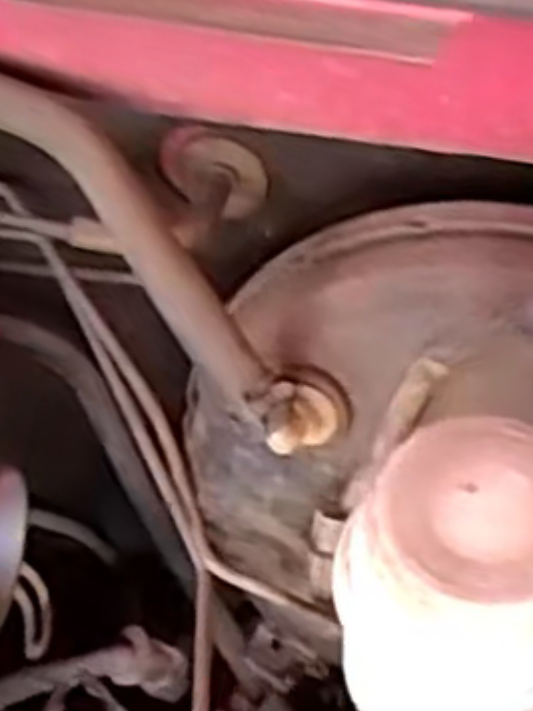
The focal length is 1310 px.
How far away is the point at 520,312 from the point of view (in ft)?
1.19

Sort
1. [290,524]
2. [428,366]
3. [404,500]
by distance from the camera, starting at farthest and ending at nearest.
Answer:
[290,524]
[428,366]
[404,500]

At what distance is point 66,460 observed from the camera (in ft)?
1.90

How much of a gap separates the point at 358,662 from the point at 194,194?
0.691 feet

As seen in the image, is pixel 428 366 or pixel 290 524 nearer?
pixel 428 366

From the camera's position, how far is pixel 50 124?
15.77 inches

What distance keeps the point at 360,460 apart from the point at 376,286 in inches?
2.18

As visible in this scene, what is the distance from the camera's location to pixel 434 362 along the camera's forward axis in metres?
0.39

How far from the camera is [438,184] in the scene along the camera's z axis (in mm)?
448

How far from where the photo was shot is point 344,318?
0.40 meters

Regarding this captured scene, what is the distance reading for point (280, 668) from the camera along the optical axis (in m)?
0.40

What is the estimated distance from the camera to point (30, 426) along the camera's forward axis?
1.849 feet

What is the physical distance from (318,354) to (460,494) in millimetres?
131

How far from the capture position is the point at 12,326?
1.553 ft

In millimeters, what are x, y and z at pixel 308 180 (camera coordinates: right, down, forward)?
(15, -61, 460)

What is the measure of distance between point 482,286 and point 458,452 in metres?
0.11

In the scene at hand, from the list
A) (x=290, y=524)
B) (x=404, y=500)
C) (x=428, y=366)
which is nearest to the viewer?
(x=404, y=500)

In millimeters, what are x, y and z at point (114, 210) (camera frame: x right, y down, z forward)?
(-46, -43, 391)

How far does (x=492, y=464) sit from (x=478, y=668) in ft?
0.14

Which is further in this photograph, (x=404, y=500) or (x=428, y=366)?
(x=428, y=366)

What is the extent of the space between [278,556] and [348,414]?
0.255 ft

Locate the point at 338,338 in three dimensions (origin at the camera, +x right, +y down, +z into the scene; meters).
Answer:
(0.022, -0.005, 0.401)
